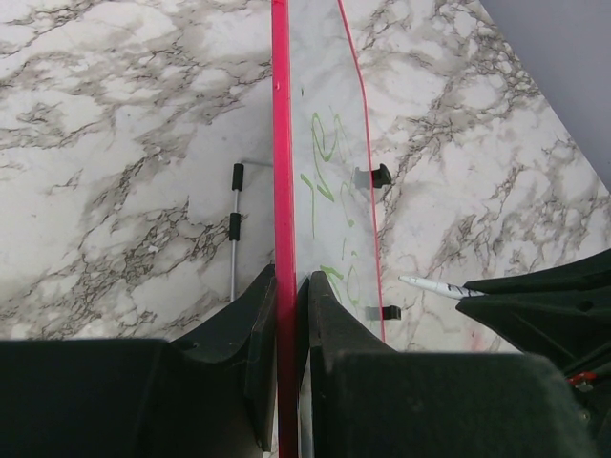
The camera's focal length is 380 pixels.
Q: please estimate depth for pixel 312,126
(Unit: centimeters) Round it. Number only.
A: 17
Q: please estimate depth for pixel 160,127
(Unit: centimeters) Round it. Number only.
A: 35
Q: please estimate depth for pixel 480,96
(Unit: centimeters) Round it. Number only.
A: 55
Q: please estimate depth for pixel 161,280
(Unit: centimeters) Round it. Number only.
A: 32
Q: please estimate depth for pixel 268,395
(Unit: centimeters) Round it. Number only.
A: 11
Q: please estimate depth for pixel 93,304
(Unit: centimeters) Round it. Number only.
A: 30
